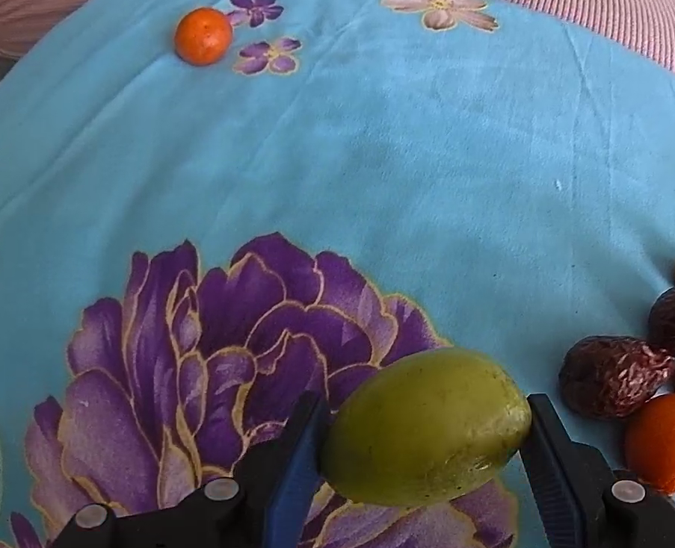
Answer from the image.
1. In three-dimensional space, how far apart are the green mango-like fruit seen at x=424, y=428 and the blue floral cloth seen at x=412, y=174 (mm)? Digits only.
141
2. Say which is nearer to the lens: the blue floral cloth seen at x=412, y=174 or the green mango-like fruit seen at x=424, y=428.
green mango-like fruit
3. Need the closer of the surface at x=208, y=411 and the surface at x=222, y=48 to the camera.
surface at x=208, y=411
